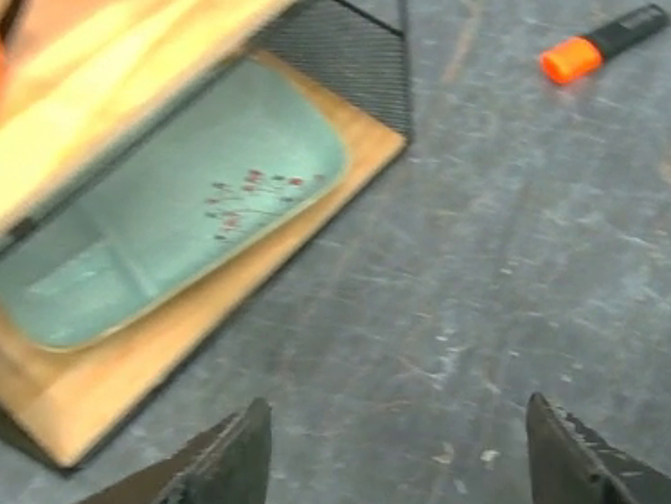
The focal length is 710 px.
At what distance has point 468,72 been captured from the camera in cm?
51.8

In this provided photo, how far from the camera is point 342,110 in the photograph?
49.1 centimetres

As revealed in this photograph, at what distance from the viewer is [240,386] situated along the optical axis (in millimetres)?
407

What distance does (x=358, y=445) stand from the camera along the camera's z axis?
380mm

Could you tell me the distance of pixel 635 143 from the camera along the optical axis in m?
0.468

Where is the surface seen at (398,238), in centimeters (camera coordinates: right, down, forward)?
(4.0, -0.8, 44.9)

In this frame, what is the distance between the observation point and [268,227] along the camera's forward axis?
415 millimetres

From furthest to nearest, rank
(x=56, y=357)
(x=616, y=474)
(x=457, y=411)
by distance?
1. (x=56, y=357)
2. (x=457, y=411)
3. (x=616, y=474)

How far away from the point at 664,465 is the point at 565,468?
28.9 cm

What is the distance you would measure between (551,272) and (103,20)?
27.4 centimetres

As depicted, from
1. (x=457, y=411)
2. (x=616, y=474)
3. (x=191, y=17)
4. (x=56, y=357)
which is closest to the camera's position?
(x=616, y=474)

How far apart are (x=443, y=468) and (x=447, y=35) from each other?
329 millimetres

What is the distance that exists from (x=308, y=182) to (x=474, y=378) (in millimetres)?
157

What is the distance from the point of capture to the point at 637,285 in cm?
41.1

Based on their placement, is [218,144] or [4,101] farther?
[218,144]

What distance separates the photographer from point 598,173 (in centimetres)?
45.8

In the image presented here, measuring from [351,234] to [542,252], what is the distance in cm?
12.0

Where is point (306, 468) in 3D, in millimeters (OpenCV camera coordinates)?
(-16, 118, 377)

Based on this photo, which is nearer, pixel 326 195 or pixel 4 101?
pixel 4 101

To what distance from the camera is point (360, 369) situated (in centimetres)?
40.4

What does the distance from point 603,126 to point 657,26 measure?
101 millimetres

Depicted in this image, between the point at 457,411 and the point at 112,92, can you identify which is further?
the point at 457,411

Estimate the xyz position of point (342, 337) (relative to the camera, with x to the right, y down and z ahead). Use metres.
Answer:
(0.005, 0.051, 0.416)
